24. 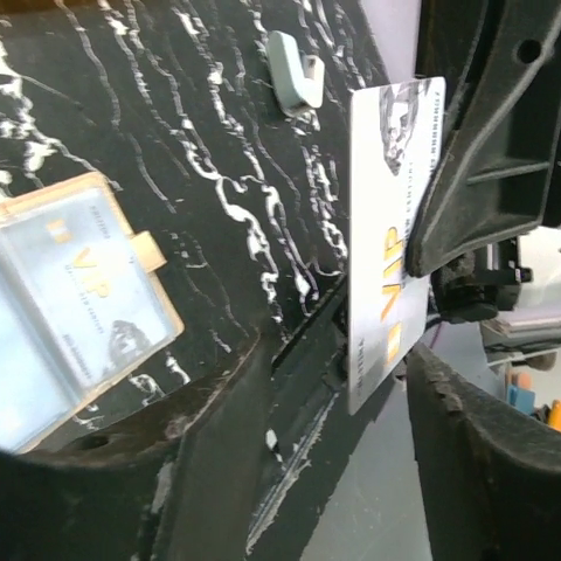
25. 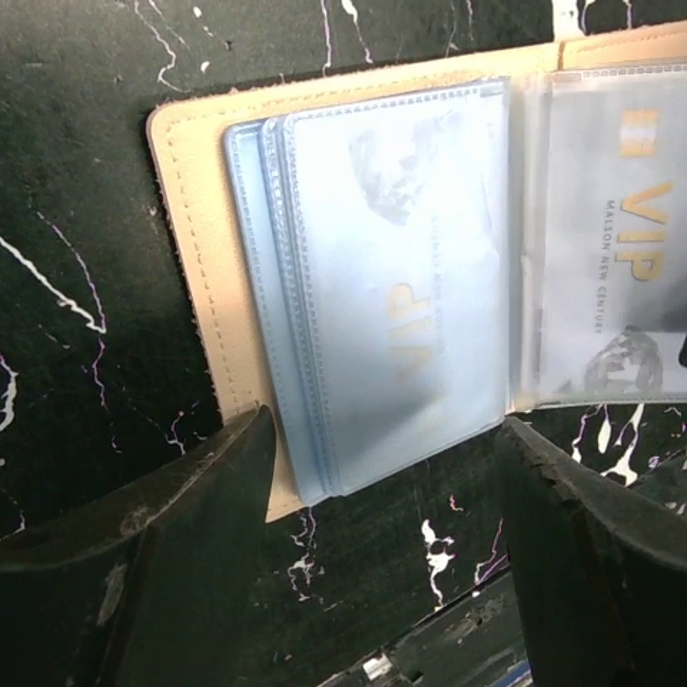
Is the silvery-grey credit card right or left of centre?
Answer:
Right
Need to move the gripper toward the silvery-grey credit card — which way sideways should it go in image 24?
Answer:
Right
